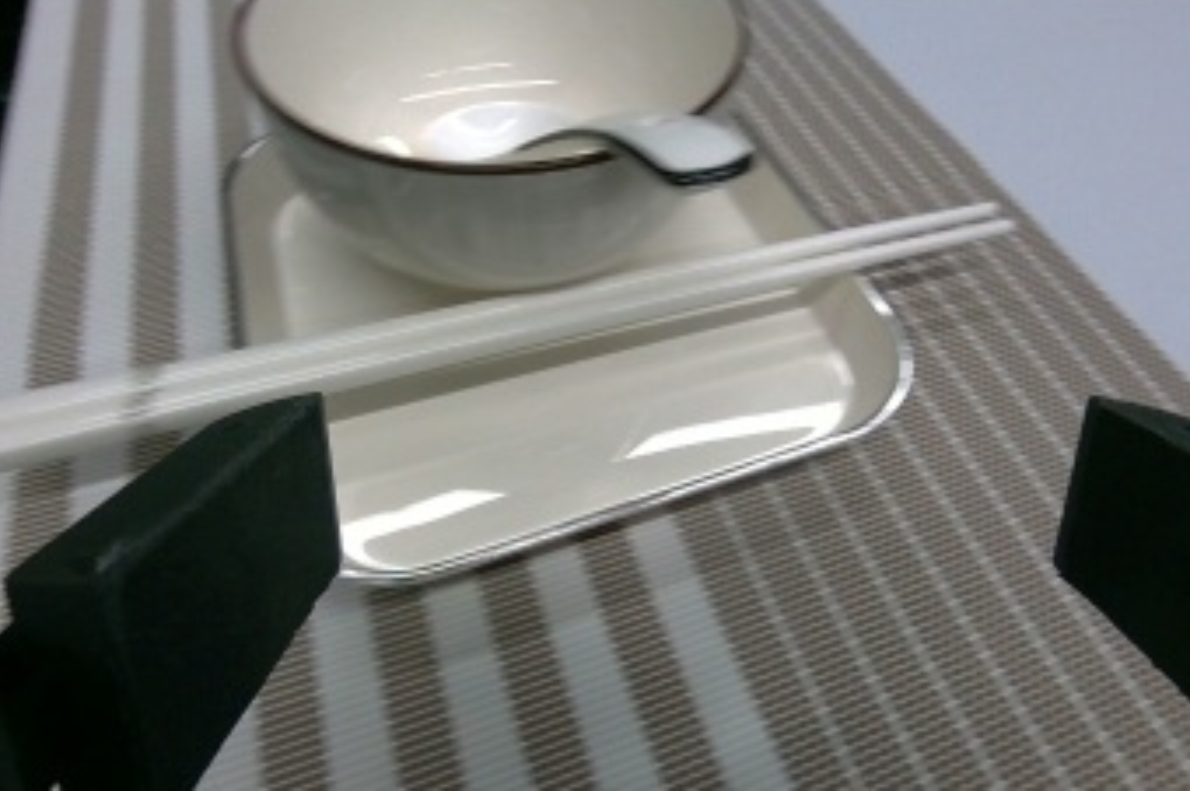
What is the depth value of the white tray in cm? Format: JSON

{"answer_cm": 17.5}

